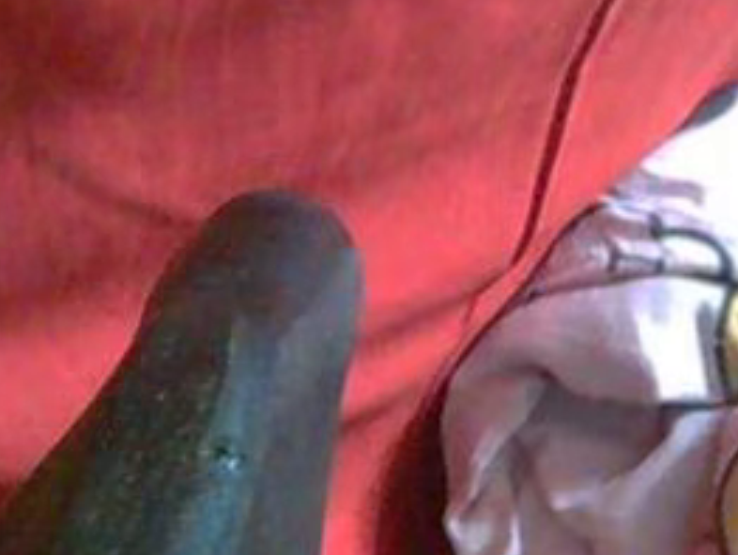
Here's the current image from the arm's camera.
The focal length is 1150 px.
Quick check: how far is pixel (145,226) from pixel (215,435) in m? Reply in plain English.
I'd say 0.100 m.
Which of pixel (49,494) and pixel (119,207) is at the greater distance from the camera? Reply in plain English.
Pixel (119,207) is more distant.
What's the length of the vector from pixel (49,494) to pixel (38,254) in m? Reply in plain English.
Somewhere around 0.091 m.
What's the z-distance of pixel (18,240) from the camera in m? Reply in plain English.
0.149 m or so.
